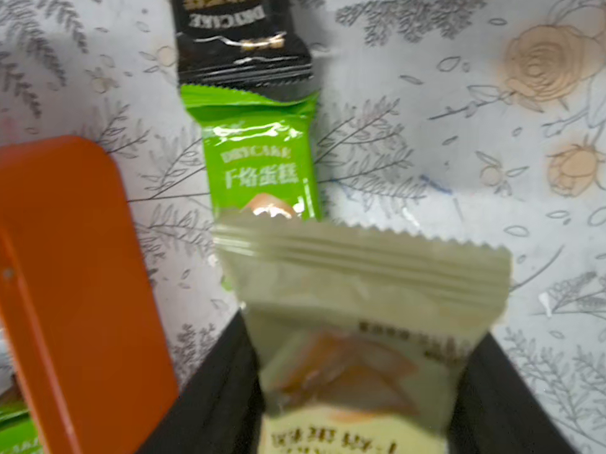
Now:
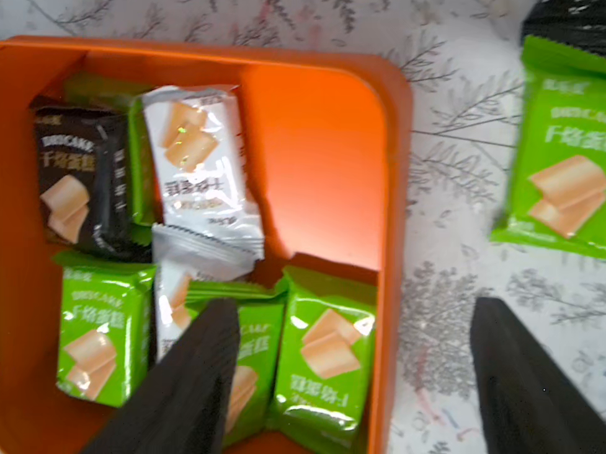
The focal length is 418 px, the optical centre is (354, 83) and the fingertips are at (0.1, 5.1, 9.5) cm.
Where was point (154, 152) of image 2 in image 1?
out of view
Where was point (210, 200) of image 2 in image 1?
out of view
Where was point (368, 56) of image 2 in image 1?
[58, 139]
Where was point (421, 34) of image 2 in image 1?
[105, 102]
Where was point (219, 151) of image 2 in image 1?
out of view
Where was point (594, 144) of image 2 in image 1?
[270, 179]
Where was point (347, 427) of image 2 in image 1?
out of view
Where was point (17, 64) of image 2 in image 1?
out of view
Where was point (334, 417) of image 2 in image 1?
out of view
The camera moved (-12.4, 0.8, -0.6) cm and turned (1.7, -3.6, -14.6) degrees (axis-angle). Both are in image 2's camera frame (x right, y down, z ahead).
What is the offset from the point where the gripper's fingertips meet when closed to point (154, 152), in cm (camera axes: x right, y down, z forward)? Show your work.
Match in image 1: out of view, so can't triangulate
Depth by eye ≈ 20.4 cm
Right of the camera ≈ -9.8 cm
Down from the camera ≈ 3.1 cm
Offset = (right, down, depth) - fingertips = (-9.8, 3.1, 20.4) - (0.1, 5.1, 9.5) = (-9.9, -2.0, 10.9) cm
If I closed now, would that point be between the fingertips? no
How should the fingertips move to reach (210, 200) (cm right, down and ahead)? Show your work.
Match in image 1: out of view, so can't triangulate
Depth by eye ≈ 20.3 cm
Right of the camera ≈ -7.0 cm
Down from the camera ≈ 5.3 cm
Offset = (right, down, depth) - fingertips = (-7.0, 5.3, 20.3) - (0.1, 5.1, 9.5) = (-7.1, 0.2, 10.8) cm
If I closed now, would that point be between the fingertips? no
